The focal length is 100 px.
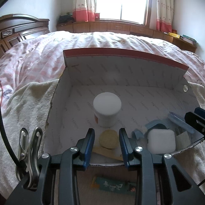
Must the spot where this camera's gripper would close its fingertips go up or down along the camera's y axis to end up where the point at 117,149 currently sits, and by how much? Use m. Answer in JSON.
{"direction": "down", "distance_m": 0.033}

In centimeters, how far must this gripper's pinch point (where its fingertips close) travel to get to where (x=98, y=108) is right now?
3.4

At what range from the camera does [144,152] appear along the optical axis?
0.225ft

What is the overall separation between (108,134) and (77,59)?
14.1cm

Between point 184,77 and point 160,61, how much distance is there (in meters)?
0.09

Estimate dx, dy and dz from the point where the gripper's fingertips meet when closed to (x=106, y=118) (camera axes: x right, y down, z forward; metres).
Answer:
(-0.001, -0.017, 0.004)

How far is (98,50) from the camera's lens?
151 mm

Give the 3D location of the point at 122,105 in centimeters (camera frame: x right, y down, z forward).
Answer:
(3.9, 0.5, 18.7)

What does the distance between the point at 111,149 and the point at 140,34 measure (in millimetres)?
2517

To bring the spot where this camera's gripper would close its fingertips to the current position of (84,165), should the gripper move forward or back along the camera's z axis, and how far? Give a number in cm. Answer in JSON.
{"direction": "back", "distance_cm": 6.6}

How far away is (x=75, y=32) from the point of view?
5.679 ft

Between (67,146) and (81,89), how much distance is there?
0.12 metres

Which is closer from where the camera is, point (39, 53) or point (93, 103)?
point (93, 103)

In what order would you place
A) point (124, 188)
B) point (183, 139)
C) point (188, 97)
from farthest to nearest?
point (188, 97), point (183, 139), point (124, 188)

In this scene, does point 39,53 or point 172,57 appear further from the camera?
point 39,53

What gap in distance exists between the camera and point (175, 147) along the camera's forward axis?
0.408 ft

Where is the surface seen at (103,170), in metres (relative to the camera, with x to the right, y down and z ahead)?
(0.000, 0.101, 0.118)

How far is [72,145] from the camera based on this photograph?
0.14 metres

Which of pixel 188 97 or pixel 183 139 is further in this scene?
pixel 188 97

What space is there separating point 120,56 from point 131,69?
0.130ft

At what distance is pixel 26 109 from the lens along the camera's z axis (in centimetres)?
17.3

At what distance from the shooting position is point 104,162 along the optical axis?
0.411 feet

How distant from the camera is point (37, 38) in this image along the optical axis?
480 millimetres

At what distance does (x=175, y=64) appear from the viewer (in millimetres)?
154

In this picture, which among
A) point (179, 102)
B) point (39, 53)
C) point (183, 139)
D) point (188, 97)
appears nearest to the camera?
point (183, 139)

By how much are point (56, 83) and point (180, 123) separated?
291mm

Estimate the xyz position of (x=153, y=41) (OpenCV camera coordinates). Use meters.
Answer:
(0.590, -0.732, 0.876)
